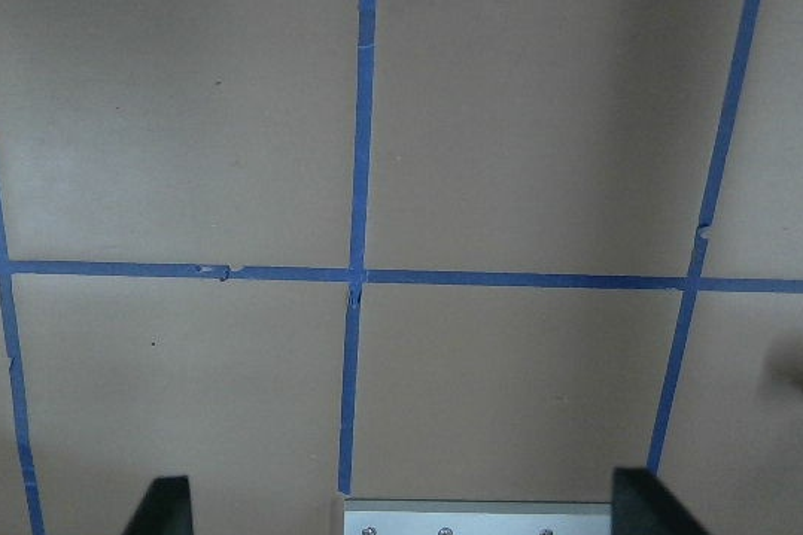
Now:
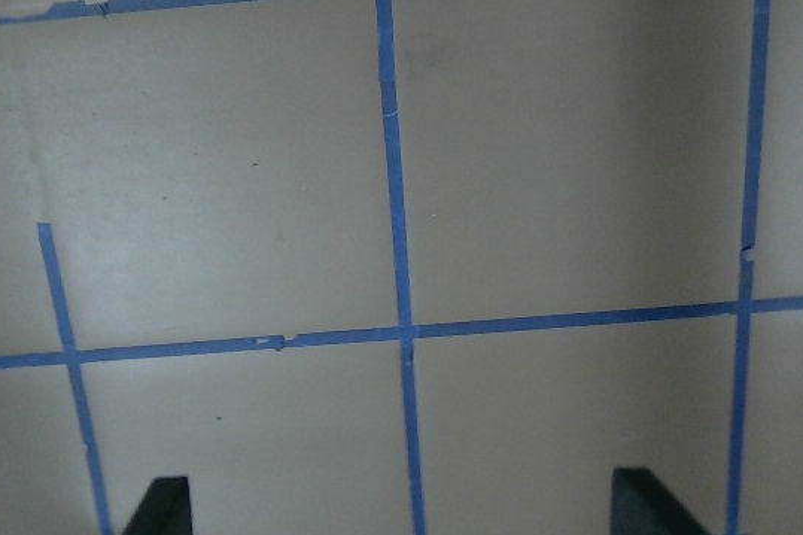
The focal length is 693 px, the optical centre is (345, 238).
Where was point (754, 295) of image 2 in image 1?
[703, 273]
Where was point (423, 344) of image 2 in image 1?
[372, 289]
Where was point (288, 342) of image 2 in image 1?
[233, 273]
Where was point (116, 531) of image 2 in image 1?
[38, 448]
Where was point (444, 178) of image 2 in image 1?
[413, 120]
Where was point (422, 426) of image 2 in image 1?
[361, 371]
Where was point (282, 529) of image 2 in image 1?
[209, 460]
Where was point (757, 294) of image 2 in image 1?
[706, 272]
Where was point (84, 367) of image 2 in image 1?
[14, 278]
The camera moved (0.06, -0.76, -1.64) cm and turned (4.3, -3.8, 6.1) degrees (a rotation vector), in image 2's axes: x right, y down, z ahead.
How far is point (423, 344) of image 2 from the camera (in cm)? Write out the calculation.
Match in image 1: (372, 289)
Lens distortion: small
With the camera's turn undone = (372, 289) rotated by (-4.3, 3.8, -6.1) degrees = (427, 336)
Disparity in y = 336 - 344 = -8 px, too small to triangulate
Depth ≈ 49.9 cm
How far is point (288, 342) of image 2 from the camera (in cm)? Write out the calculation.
Match in image 1: (233, 273)
Lens distortion: small
With the camera's turn undone = (233, 273) rotated by (-4.3, 3.8, -6.1) degrees = (286, 334)
Disparity in y = 334 - 342 = -8 px, too small to triangulate
Depth ≈ 50.1 cm
